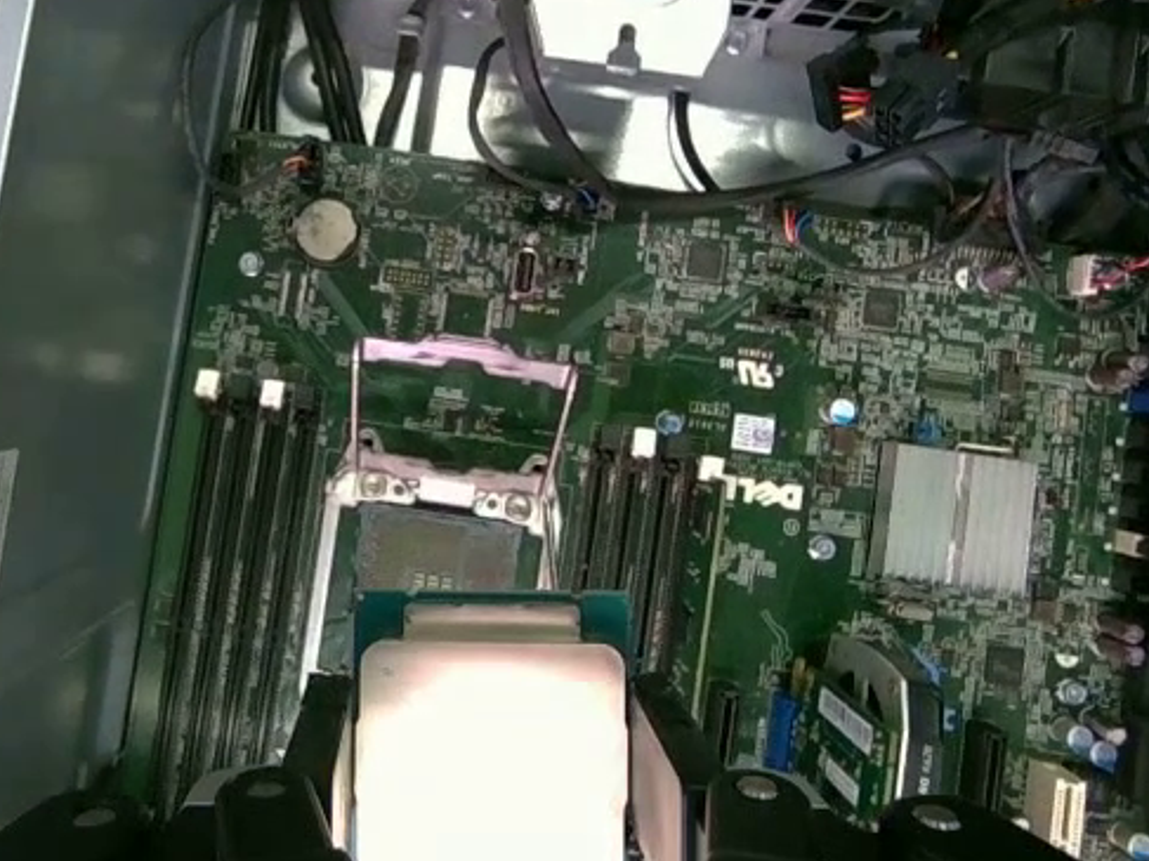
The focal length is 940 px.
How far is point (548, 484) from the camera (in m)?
0.294
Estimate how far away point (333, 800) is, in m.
0.116
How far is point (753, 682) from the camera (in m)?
0.293
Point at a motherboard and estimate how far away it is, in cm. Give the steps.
Location: (461, 385)
Opposite edges: (170, 459), (1111, 582)
Apparent size = √((1111 − 170)² + (582 − 459)²) = 949 px
Real size ≈ 30.2 cm
Distance = focal length × real size ÷ apparent size = 940 × 30.2 ÷ 949 = 29.9 cm
